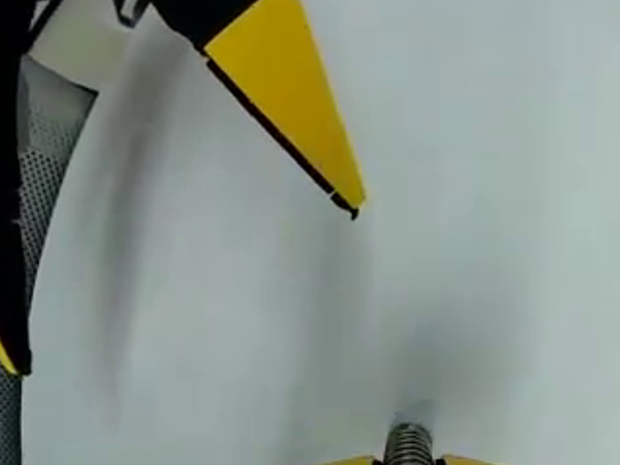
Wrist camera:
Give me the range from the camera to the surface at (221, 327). 6.3 inches
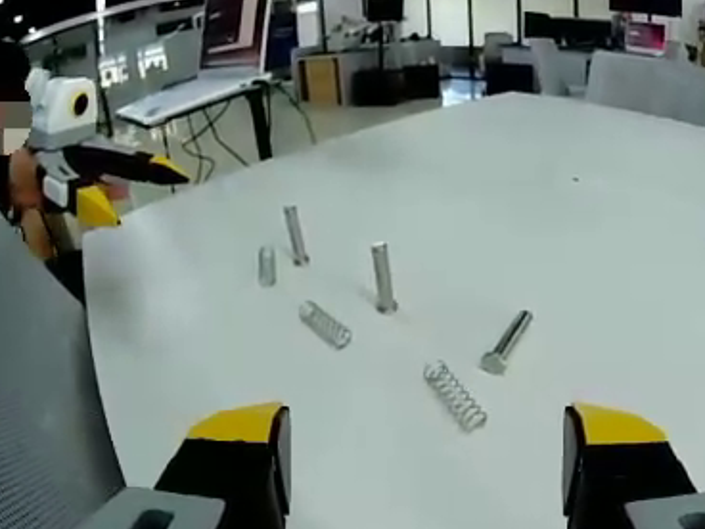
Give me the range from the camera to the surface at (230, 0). 29.2 inches
